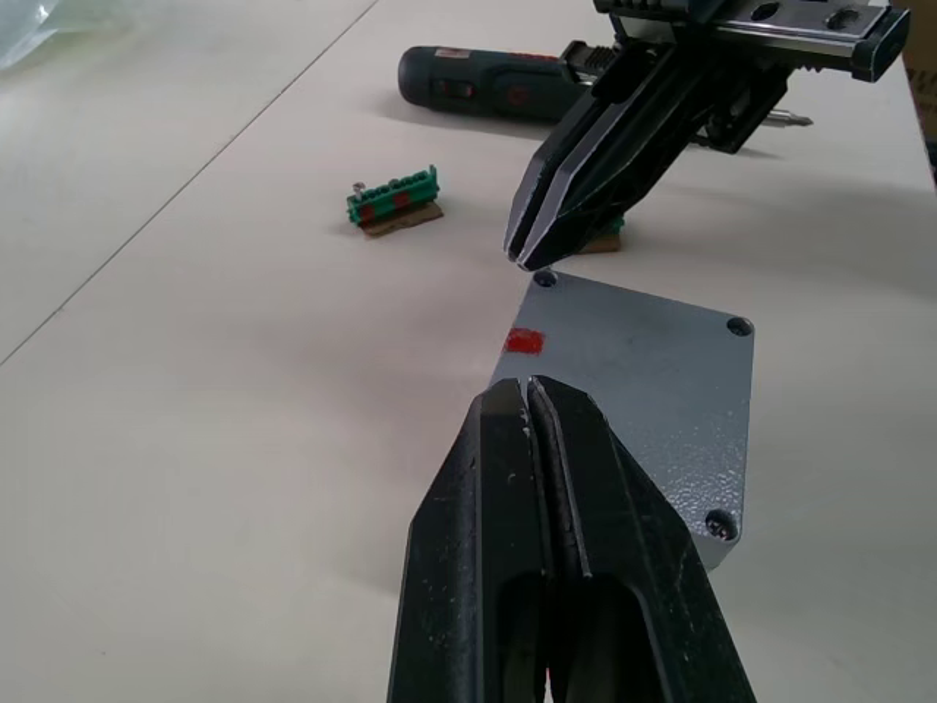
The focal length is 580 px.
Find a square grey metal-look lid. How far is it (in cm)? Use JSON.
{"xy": [665, 365], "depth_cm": 16.5}
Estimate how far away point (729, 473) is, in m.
0.145
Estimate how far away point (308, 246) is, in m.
0.279
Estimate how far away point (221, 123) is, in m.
0.347
